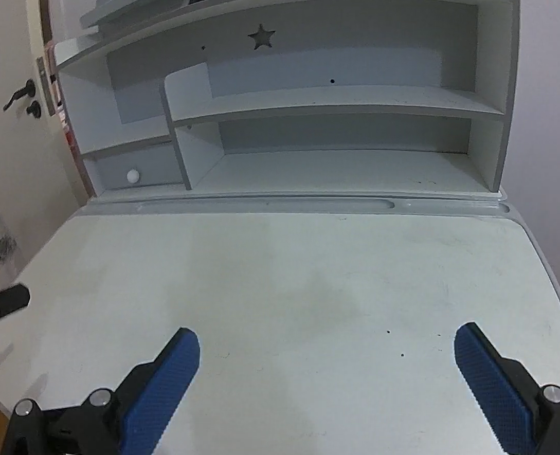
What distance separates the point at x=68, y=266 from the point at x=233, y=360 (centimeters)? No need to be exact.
33
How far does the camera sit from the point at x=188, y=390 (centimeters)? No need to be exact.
23
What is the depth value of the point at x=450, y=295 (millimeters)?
261
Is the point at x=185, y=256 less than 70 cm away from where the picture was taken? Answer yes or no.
yes
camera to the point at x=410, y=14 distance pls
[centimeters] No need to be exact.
39
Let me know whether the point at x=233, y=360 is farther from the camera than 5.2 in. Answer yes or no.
yes
